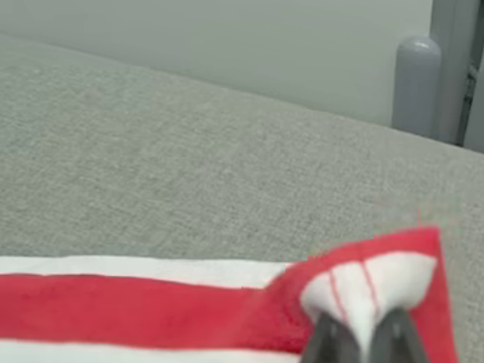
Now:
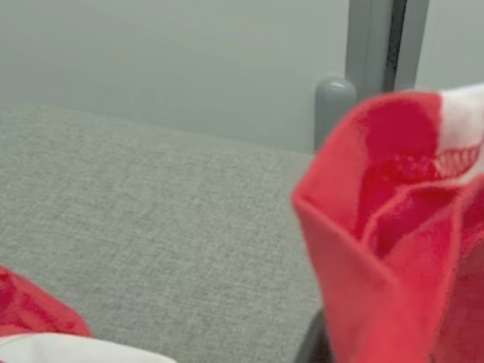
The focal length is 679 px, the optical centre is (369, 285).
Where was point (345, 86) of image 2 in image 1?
[429, 46]
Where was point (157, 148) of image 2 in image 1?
[198, 108]
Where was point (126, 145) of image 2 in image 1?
[165, 103]
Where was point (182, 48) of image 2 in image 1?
[261, 0]
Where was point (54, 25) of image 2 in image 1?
out of view
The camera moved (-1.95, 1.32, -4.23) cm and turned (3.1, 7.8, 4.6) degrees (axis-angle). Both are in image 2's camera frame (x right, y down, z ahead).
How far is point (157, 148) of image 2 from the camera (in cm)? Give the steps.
Same point in image 1: (198, 108)
Lens distortion: small
Corrected for the turn = (198, 108) rotated by (-3.1, -7.8, -4.6) degrees = (86, 158)
Parallax in x = 86 - 157 = -71 px
Pixels from centre = 86 - 369 = -283 px
Depth = (focal length * move right - pixels from centre * move ahead) / parallax = (679 * (-1.95) - (-283) * (-4.23)) / (-71) = (-1324.05 - 1197.09) / (-71) = -2521.14 / (-71) = 35.5 cm
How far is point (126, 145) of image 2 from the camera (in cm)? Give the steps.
Same point in image 1: (165, 103)
Lens distortion: small
Corrected for the turn = (165, 103) rotated by (-3.1, -7.8, -4.6) degrees = (49, 155)
Parallax in x = 49 - 126 = -77 px
Pixels from centre = 49 - 369 = -320 px
Depth = (focal length * move right - pixels from centre * move ahead) / parallax = (679 * (-1.95) - (-320) * (-4.23)) / (-77) = (-1324.05 - 1353.6) / (-77) = -2677.65 / (-77) = 34.8 cm
